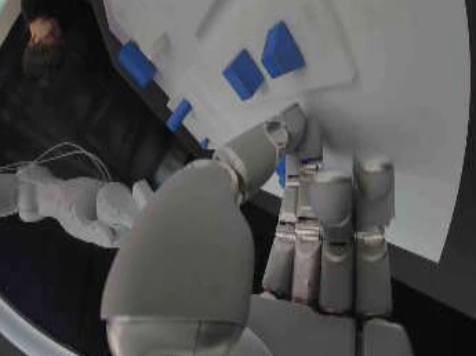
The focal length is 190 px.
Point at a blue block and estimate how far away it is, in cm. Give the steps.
Pixel: (280, 54)
Opposite edges: (268, 32), (289, 71)
Size in the image = √((289 − 268)² + (71 − 32)²) = 44 px
True size ≈ 1.8 cm
Distance = focal length × true size ÷ size in the image = 190 × 1.8 ÷ 44 = 7.8 cm
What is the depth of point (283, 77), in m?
0.102
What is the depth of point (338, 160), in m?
0.140
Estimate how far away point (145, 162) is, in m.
0.819
